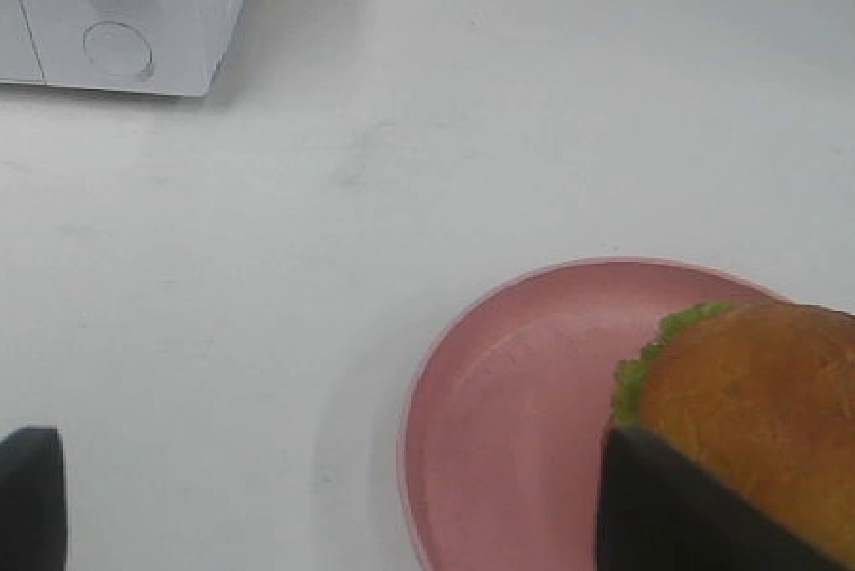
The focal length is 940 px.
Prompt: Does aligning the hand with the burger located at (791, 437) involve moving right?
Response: yes

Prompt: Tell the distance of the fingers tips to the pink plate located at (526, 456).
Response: The fingertips are 27.5 centimeters from the pink plate located at (526, 456).

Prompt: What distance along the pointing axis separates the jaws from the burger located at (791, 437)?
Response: 14.1 centimeters along the approach axis.

